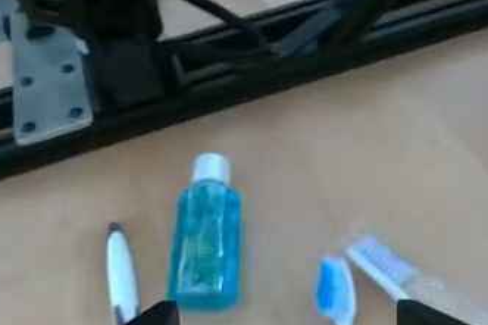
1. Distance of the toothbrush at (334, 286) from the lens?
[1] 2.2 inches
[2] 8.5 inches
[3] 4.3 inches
[2] 8.5 inches
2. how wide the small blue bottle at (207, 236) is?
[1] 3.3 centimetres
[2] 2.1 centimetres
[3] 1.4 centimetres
[1] 3.3 centimetres
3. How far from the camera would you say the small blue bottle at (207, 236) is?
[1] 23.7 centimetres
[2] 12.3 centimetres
[1] 23.7 centimetres
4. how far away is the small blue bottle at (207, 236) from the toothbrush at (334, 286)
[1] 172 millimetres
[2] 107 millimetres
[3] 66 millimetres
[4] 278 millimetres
[3] 66 millimetres
